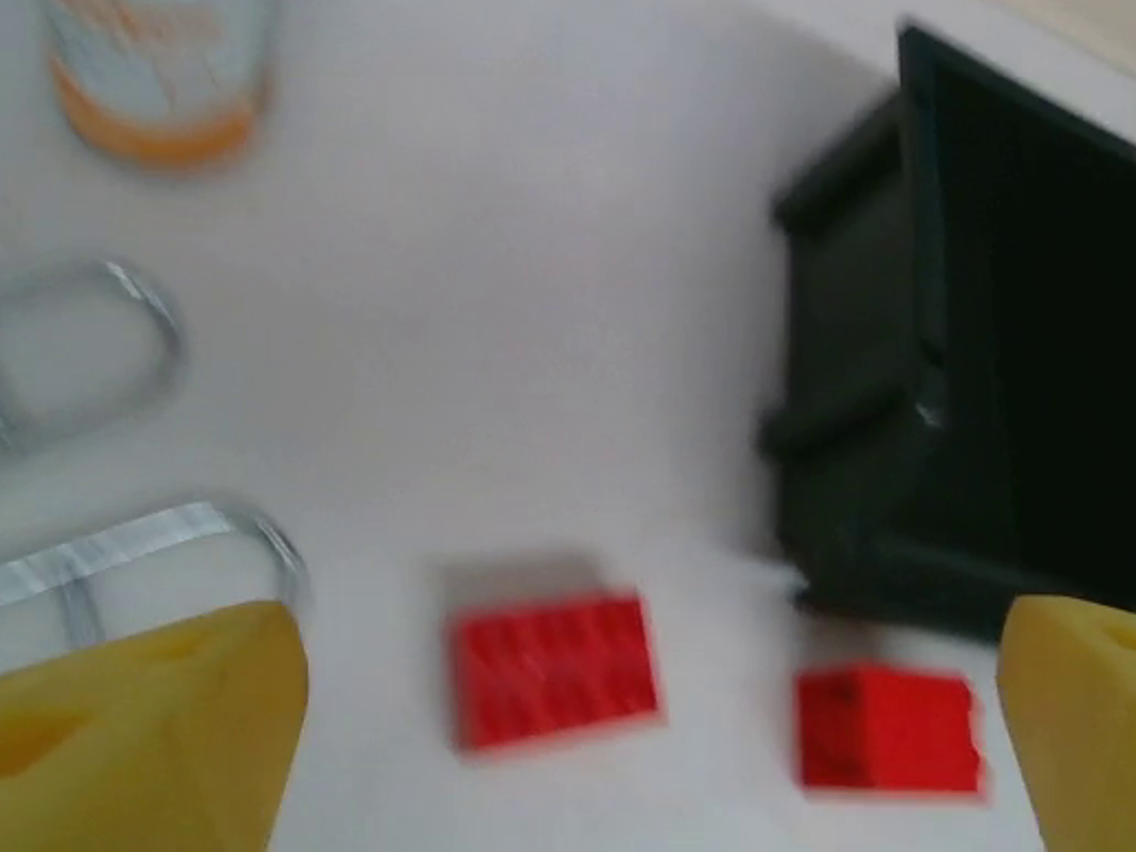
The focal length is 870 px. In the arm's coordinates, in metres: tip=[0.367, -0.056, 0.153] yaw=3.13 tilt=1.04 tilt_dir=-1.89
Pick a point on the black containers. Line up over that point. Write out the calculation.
Black containers: pixel (1031, 390)
Where the gripper would land: (383, 733)
Offset right in the image ≈ 0.217 m
Offset up in the image ≈ 0.121 m
Image right, in the arm's axes = (cos(yaw), sin(yaw)) = (cos(3.13), sin(3.13)) = (-1.000, 0.012)
Image up, in the arm's axes = (-sin(yaw), cos(yaw)) = (-0.012, -1.000)
Move = offset right × image right + offset up × image up = 0.217 × (-1.000, 0.012) + 0.121 × (-0.012, -1.000) = (-0.218, -0.118) m
Goal = tip + move = (0.367, -0.056) + (-0.218, -0.118) = (0.149, -0.174) m
Distance to move = √((-0.218)² + (-0.118)²) = 0.248 m
Already lined up (within 0.02 m)? 0.248 ≥ 0.02, so no
